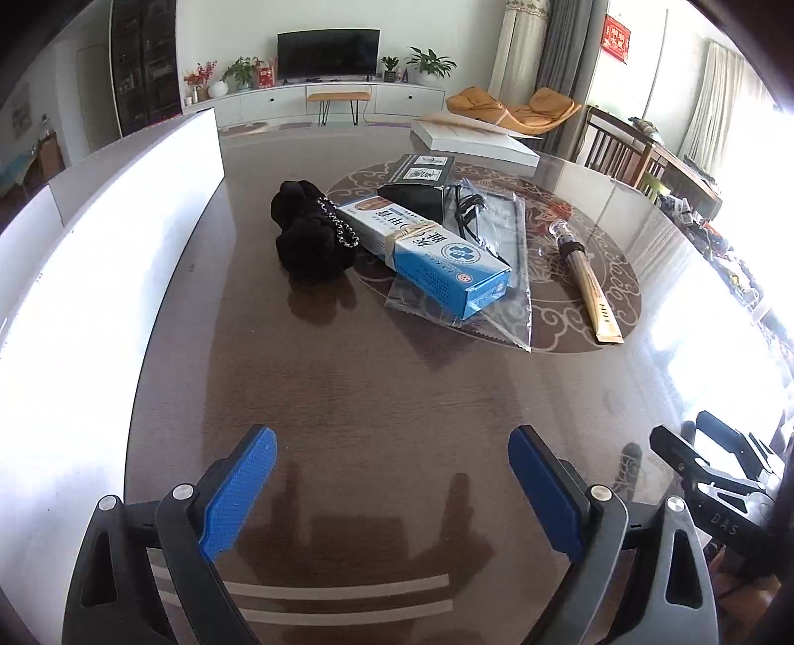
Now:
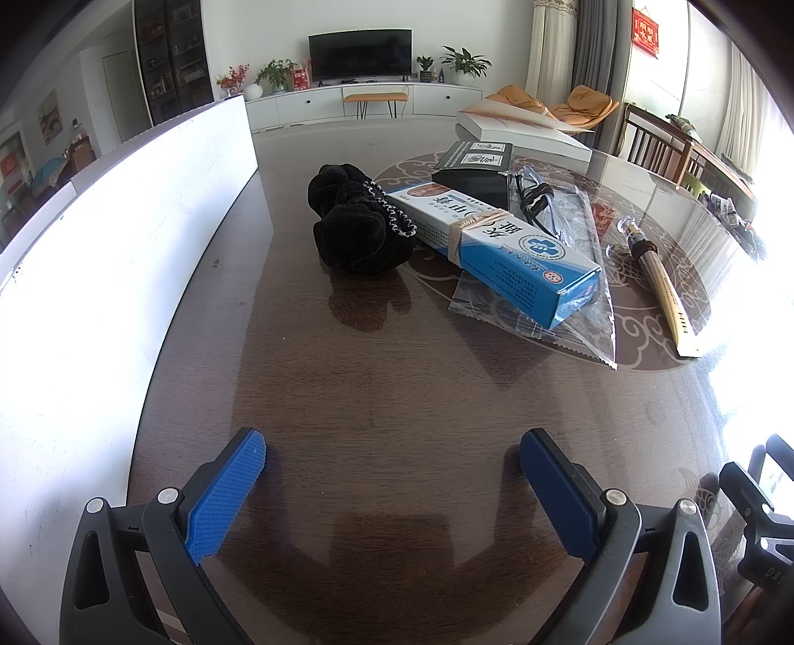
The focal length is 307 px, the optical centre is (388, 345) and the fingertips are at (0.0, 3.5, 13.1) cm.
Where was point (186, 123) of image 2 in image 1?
[167, 141]
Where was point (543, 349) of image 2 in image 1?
[465, 336]
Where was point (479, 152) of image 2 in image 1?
[421, 166]
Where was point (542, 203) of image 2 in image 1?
[473, 213]
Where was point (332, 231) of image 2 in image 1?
[291, 244]
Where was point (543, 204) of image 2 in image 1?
[473, 213]
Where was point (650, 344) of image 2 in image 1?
[568, 331]
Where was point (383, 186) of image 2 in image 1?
[335, 199]
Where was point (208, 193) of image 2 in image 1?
[183, 203]
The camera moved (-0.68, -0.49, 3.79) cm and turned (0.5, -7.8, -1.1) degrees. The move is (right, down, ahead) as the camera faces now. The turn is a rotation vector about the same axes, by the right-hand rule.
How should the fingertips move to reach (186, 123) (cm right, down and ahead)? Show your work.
Same point in image 1: (167, 141)
Lens distortion: too large to triangulate
Estimated depth: about 14.0 cm
Right of the camera: about -14.6 cm
Down from the camera: about -16.0 cm
Offset = (right, down, depth) - fingertips = (-14.6, -16.0, 14.0) - (0.0, 3.5, 13.1) = (-14.6, -19.5, 0.9) cm
Between the fingers? no
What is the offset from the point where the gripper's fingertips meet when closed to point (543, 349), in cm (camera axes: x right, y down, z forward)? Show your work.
Same point in image 1: (465, 336)
Lens distortion: too large to triangulate
Estimated depth: about 14.4 cm
Right of the camera: about 8.0 cm
Down from the camera: about 0.2 cm
Offset = (right, down, depth) - fingertips = (8.0, 0.2, 14.4) - (0.0, 3.5, 13.1) = (8.0, -3.3, 1.3) cm
Between the fingers? no
